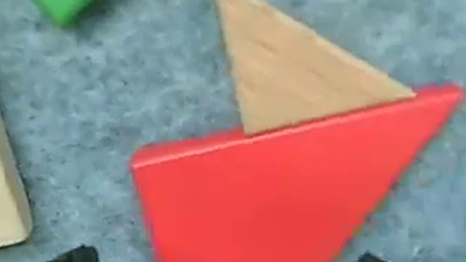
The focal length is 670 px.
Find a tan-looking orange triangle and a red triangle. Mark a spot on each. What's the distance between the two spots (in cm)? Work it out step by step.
Tan-looking orange triangle: at (292, 74), depth ≈ 13.6 cm
Red triangle: at (249, 214), depth ≈ 14.6 cm
Gap across the image ≈ 3.0 cm
Depth gap = 14.6 − 13.6 = 1.0 cm
Total distance = √(gap across the image² + depth gap²) = √(3.0² + 1.0²) = 3.2 cm
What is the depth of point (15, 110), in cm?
15.4
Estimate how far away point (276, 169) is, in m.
0.143
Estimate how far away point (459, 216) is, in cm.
15.3
